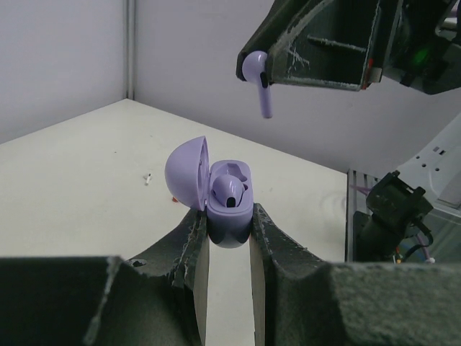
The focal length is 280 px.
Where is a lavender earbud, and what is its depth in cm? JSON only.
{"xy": [227, 187], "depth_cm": 11.8}
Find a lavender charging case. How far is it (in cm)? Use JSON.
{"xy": [213, 190], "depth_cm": 12.3}
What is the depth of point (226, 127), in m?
0.865
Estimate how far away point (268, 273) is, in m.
0.064
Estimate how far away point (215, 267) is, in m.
0.423
